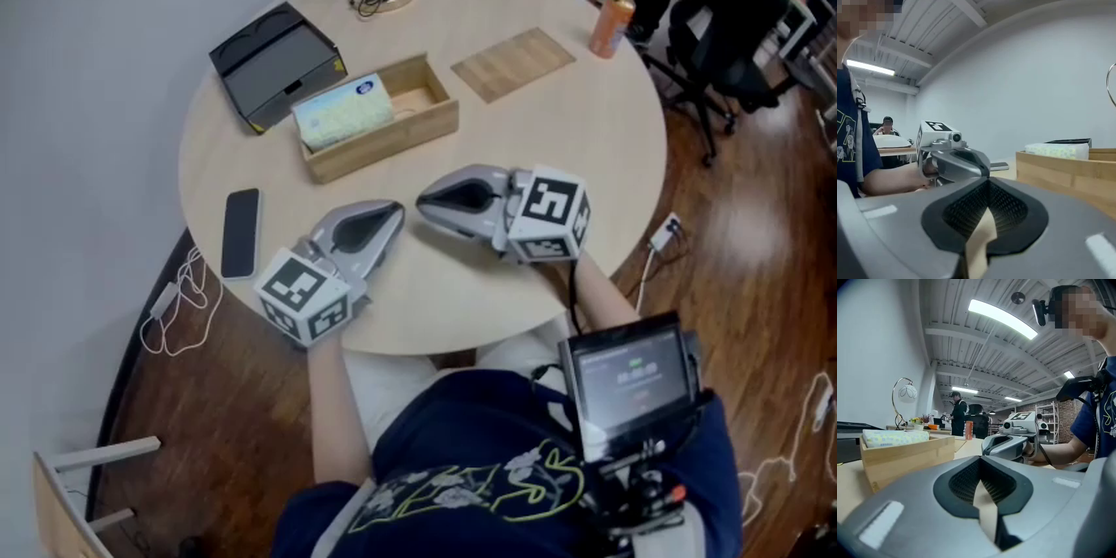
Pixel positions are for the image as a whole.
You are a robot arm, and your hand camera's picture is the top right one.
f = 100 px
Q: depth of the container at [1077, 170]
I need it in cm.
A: 10.9 cm
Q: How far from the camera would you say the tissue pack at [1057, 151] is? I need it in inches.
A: 6.7 in
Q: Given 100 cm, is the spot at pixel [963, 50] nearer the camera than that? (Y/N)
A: N
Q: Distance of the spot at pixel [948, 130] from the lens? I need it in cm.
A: 24.7 cm
